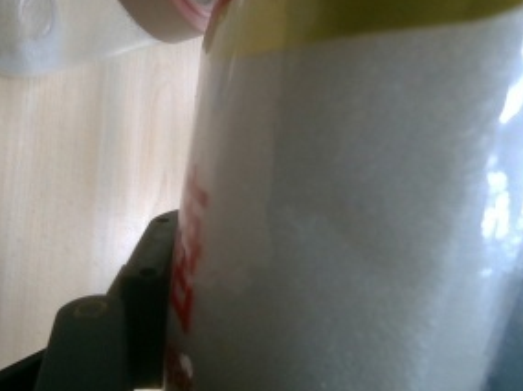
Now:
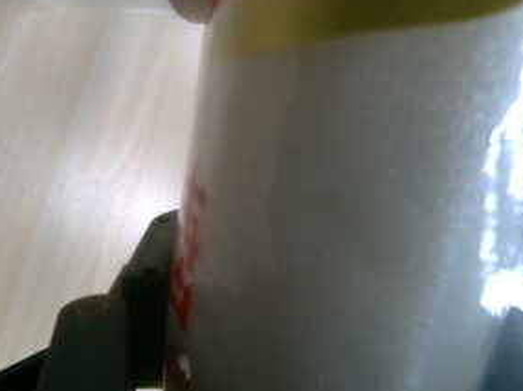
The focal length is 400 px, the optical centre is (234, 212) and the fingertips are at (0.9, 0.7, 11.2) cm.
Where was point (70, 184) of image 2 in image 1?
[110, 234]
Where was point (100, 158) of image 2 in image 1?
[131, 203]
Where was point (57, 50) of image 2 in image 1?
[66, 114]
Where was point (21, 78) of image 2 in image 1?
[39, 147]
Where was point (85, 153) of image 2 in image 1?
[116, 201]
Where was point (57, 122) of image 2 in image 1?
[82, 178]
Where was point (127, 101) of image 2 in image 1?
[142, 144]
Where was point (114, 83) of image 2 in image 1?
[126, 131]
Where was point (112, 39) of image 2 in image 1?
[113, 91]
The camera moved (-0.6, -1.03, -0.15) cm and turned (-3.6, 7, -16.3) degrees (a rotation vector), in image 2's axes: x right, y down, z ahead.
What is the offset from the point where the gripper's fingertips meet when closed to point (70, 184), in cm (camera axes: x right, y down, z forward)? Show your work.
Match in image 1: (110, 234)
Lens distortion: small
Corrected for the turn = (110, 234) rotated by (3.6, -7, 16.3) degrees = (57, 165)
Shift in y = 165 − 184 = -19 px
Pixels from centre = 165 − 212 = -47 px
Depth = (focal length × move down − pixels from centre × move ahead) / shift = (400 × (-1.03) − (-47) × (-0.15)) / (-19) = (-412 − 7.05) / (-19) = -419.05 / (-19) = 22.1 cm
Right of the camera = (x − centre x) × depth / focal length = (70 − 234) × 22.1 / 400 = -9.1 cm
Down from the camera = (y − centre y) × depth / focal length = (184 − 212) × 22.1 / 400 = -1.5 cm
Offset = (right, down, depth) − fingertips = (-9.1, -1.5, 22.1) − (0.9, 0.7, 11.2) = (-10.0, -2.2, 10.9) cm
Is that point where the fingertips would close? no
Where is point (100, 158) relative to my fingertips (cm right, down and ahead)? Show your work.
Match in image 1: (131, 203)
Lens distortion: small
Corrected for the turn = (131, 203) rotated by (3.6, -7, 16.3) degrees = (88, 140)
Shift in y = 140 − 158 = -18 px
Pixels from centre = 140 − 212 = -72 px
Depth = (focal length × move down − pixels from centre × move ahead) / shift = (400 × (-1.03) − (-72) × (-0.15)) / (-18) = (-412 − 10.8) / (-18) = -422.8 / (-18) = 23.5 cm
Right of the camera = (x − centre x) × depth / focal length = (100 − 234) × 23.5 / 400 = -7.9 cm
Down from the camera = (y − centre y) × depth / focal length = (158 − 212) × 23.5 / 400 = -3.2 cm
Offset = (right, down, depth) − fingertips = (-7.9, -3.2, 23.5) − (0.9, 0.7, 11.2) = (-8.8, -3.9, 12.3) cm
Is that point where the fingertips would close? no
